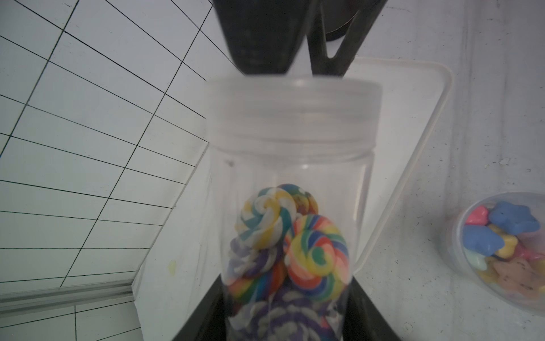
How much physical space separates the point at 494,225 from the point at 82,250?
2.356 feet

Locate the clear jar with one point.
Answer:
[290, 165]

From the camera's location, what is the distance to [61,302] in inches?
18.18

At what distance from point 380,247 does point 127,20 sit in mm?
542

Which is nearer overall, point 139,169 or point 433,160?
point 433,160

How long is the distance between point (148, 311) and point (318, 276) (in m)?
0.57

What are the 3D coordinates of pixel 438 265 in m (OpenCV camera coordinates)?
(0.174, 0.098, 0.214)

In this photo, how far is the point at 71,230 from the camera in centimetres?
42.3

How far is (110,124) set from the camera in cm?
39.0

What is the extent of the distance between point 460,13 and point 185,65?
498mm

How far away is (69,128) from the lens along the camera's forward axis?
13.97 inches

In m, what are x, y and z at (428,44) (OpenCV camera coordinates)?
(0.214, -0.174, 0.281)

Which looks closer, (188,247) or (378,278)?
(378,278)

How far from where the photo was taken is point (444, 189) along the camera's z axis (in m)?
0.23

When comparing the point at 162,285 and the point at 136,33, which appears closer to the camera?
the point at 136,33

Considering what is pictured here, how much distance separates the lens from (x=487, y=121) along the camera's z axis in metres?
0.23

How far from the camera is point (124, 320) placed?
487mm

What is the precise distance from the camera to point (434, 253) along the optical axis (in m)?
0.22
